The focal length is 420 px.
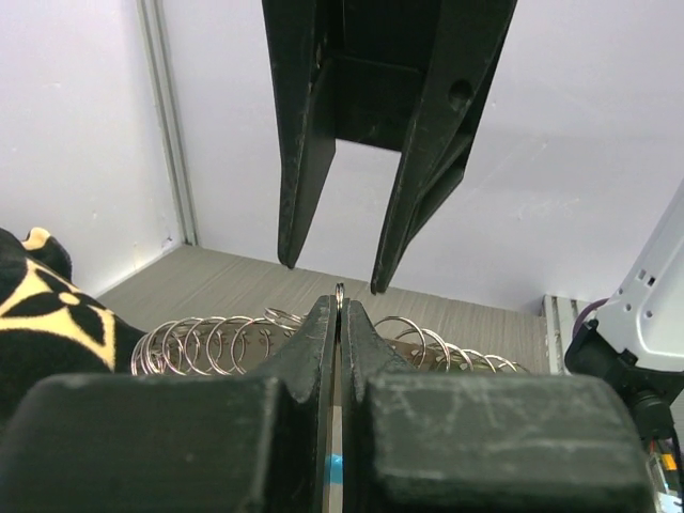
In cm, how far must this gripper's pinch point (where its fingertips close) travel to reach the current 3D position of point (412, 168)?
5.7

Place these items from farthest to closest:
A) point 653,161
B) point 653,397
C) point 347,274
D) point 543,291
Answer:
point 347,274 > point 543,291 > point 653,161 > point 653,397

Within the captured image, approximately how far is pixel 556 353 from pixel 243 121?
644 millimetres

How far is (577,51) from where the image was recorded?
551 millimetres

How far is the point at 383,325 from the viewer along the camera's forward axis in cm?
63.9

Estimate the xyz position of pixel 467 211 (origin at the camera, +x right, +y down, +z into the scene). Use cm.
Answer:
(20.8, -7.9, 69.5)

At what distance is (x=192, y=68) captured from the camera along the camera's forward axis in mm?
757

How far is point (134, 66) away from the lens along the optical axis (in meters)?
0.729

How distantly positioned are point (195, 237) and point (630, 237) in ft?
2.681

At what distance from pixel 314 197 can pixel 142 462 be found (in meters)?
0.162

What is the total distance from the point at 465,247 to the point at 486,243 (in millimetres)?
36

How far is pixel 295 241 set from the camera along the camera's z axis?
175mm

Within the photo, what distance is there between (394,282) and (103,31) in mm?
648

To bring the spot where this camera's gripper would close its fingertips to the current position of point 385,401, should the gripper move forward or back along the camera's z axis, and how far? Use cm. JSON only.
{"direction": "back", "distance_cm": 11.4}

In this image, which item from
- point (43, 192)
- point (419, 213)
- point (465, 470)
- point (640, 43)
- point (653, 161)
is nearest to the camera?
point (465, 470)

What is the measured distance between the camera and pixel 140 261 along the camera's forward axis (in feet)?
2.651

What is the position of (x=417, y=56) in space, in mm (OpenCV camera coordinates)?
(30, -80, 164)

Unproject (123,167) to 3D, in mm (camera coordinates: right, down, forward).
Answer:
(-392, -163, 745)

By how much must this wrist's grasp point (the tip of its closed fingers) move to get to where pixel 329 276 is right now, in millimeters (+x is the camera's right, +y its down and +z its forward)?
(-21, 16, 619)

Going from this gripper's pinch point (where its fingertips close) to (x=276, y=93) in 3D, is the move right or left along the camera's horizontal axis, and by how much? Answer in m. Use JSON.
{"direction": "left", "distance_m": 0.023}

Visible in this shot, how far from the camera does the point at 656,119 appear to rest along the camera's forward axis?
553 millimetres

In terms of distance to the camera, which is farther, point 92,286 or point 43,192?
point 92,286

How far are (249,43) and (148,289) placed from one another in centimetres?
45.5

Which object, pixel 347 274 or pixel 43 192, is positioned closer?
pixel 43 192

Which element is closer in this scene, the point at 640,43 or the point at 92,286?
the point at 640,43

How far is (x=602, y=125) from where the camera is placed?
57.7 centimetres

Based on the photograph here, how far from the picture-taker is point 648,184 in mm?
589
